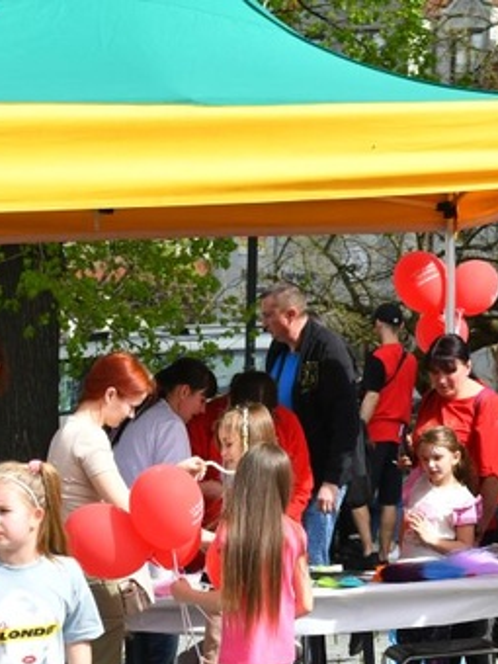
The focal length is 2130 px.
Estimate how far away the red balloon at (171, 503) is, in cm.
680.1
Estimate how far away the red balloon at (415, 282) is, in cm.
1078.9
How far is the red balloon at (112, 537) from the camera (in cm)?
686.3
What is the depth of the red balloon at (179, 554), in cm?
703.9
